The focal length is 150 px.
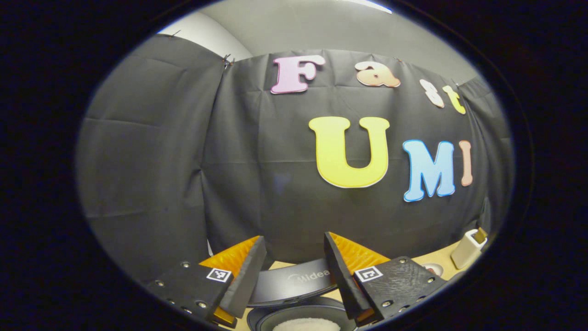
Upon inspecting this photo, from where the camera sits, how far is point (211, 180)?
62.5 cm

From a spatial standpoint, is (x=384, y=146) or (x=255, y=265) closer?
(x=255, y=265)

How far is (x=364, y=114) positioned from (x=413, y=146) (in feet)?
0.90

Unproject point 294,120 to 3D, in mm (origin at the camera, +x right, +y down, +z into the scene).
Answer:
(0, -230, 617)

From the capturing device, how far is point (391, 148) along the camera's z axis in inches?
19.89

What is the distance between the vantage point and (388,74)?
20.62 inches

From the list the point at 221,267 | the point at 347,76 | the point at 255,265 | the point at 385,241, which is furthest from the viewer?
the point at 347,76

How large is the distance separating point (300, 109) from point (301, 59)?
1.441 feet

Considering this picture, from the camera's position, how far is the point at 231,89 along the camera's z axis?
0.72 m

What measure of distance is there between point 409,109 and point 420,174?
13.65 inches

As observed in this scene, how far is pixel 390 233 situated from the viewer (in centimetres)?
46.5

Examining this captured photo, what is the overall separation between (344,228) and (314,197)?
0.633ft

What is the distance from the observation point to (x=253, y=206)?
23.54 inches

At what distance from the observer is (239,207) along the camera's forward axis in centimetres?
60.6

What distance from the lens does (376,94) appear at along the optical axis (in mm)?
540

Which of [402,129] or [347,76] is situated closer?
[402,129]

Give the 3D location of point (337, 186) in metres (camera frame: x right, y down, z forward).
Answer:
(0.164, 0.087, 0.536)

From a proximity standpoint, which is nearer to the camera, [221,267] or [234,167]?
[221,267]

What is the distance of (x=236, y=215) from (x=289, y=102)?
654mm

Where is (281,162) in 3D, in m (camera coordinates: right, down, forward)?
(-0.053, -0.017, 0.598)

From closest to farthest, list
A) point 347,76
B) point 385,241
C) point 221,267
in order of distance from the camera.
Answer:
point 221,267 < point 385,241 < point 347,76

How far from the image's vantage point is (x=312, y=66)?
2.109 ft

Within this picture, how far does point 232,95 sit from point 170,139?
0.45 m
